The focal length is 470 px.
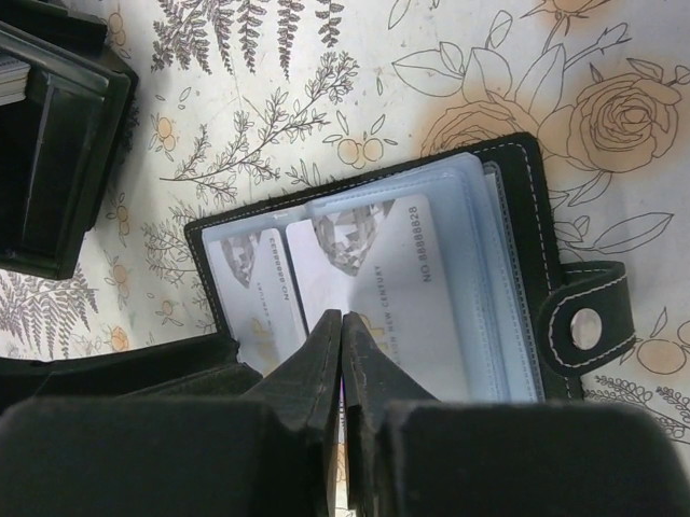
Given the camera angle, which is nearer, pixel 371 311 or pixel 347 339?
pixel 347 339

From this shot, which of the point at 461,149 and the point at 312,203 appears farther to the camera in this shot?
the point at 312,203

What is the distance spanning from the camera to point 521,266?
141mm

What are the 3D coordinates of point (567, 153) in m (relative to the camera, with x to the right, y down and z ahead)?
(0.064, -0.030, 0.135)

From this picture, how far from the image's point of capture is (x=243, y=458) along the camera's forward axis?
3.2cm

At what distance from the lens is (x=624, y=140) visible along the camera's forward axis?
0.415ft

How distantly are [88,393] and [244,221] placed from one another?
95 mm

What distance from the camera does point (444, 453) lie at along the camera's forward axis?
0.031 metres

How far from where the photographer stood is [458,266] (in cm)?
14.6

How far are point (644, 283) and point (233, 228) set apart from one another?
151 mm

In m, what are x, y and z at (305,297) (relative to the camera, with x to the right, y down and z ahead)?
(-0.015, 0.015, 0.181)

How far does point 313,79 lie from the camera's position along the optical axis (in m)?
0.176

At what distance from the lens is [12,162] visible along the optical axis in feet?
0.890

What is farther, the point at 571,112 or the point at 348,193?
the point at 348,193

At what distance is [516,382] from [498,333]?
1.7 centimetres

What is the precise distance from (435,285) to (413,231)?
1.9 centimetres

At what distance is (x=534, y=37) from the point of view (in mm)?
134
